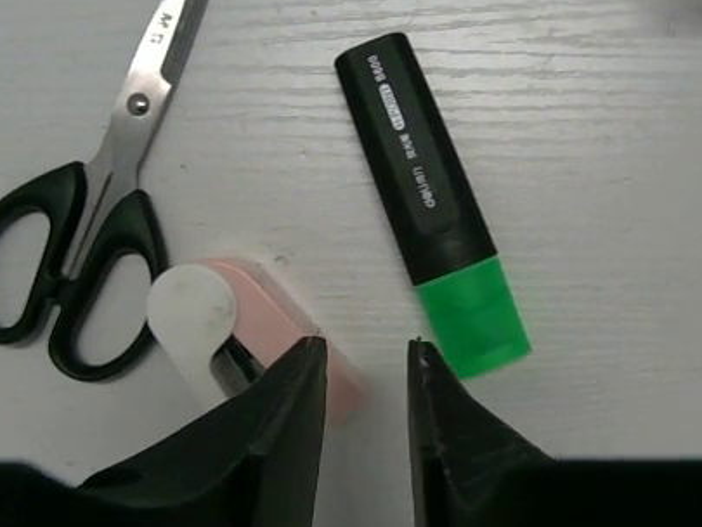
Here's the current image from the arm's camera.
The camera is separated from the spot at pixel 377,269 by 217 millimetres.
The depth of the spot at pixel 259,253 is 220 millimetres.
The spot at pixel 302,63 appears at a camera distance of 215 millimetres.
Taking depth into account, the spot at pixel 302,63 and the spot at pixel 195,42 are 34 millimetres apart.
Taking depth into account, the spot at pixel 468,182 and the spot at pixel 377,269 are 40 millimetres apart.
